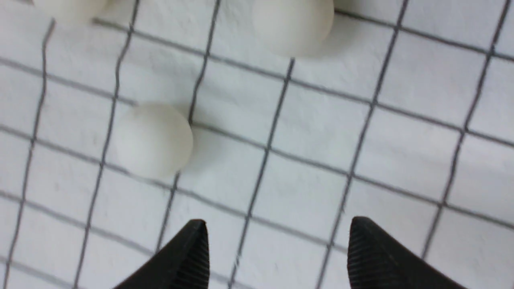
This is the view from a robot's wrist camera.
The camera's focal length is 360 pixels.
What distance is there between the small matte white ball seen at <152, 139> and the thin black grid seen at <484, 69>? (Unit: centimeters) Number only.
18.8
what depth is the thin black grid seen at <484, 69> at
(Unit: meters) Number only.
0.193
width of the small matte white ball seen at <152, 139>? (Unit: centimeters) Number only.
4.8
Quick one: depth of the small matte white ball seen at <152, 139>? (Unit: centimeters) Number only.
21.8
